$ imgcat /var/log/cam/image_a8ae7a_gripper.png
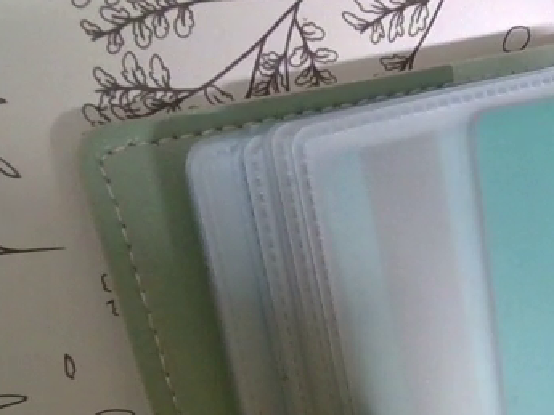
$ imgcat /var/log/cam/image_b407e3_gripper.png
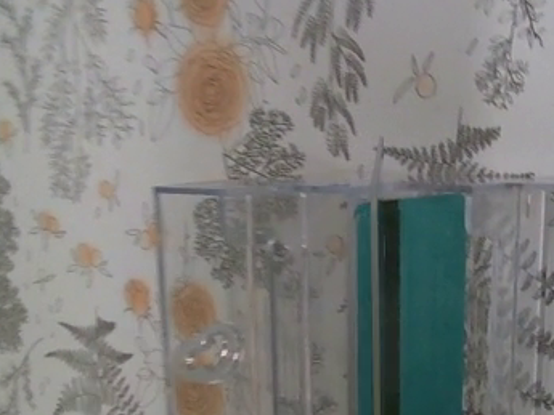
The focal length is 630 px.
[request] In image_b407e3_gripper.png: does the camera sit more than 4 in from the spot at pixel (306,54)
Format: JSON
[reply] {"value": true}
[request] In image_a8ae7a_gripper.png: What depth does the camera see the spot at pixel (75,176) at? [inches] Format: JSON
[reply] {"value_in": 3.4}
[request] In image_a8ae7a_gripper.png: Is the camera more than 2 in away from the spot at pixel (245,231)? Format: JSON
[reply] {"value": true}
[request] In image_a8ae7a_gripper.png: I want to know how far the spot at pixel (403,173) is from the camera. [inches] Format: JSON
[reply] {"value_in": 3.4}
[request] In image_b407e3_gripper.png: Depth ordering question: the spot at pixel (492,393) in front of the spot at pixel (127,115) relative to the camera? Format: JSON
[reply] {"value": true}
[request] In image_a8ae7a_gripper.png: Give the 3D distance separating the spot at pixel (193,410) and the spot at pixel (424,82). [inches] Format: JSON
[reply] {"value_in": 2.5}
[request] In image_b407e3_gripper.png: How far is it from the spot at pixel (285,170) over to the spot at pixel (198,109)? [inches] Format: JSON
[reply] {"value_in": 2.2}
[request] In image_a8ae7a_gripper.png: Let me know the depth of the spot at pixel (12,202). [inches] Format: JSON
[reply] {"value_in": 3.3}
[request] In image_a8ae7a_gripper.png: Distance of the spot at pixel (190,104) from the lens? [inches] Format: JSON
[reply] {"value_in": 3.6}
